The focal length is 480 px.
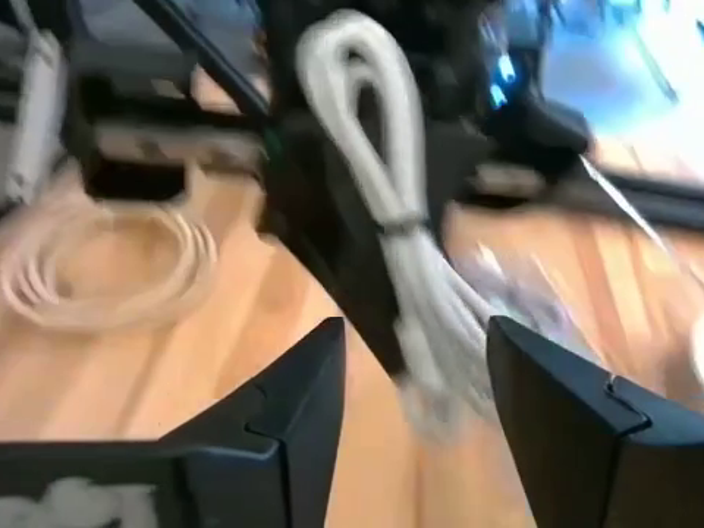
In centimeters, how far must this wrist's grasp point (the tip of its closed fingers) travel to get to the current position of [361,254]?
3.7

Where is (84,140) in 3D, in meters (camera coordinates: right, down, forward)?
(-0.075, -0.035, 0.138)

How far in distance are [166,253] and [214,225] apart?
0.051m

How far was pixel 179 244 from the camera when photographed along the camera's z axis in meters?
0.421

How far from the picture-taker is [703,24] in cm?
341.3

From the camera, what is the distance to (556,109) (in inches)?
7.30

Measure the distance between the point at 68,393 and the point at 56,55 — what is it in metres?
0.323

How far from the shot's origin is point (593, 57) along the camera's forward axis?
9.557ft

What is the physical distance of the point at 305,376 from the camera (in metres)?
0.078

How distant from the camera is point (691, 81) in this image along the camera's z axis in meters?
2.781

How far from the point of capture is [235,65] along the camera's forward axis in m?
0.448

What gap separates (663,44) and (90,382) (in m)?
4.041

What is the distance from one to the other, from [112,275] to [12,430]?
13.2cm

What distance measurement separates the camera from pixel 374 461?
11.80 inches

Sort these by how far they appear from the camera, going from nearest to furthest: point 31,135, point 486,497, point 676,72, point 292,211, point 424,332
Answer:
point 424,332 → point 292,211 → point 486,497 → point 31,135 → point 676,72

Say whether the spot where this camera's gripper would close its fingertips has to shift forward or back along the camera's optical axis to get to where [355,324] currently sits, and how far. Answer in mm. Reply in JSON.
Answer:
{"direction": "forward", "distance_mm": 34}

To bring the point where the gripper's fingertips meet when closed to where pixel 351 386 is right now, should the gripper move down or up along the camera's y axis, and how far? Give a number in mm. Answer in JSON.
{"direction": "down", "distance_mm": 68}

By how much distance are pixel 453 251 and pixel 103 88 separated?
346 mm

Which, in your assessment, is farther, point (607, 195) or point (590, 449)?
point (607, 195)

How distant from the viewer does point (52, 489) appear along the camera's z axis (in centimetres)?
3.7

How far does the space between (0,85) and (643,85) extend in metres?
3.100

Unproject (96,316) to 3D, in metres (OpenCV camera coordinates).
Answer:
(-0.187, 0.038, 0.359)

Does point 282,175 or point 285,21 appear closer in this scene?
point 282,175

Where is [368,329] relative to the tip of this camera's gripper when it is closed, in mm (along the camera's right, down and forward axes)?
(-12, 1, 30)

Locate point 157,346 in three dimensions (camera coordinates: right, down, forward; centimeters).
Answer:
(-13.9, 5.9, 35.0)

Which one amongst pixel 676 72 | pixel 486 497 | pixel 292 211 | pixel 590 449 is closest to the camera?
pixel 590 449

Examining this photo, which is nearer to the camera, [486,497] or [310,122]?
[310,122]
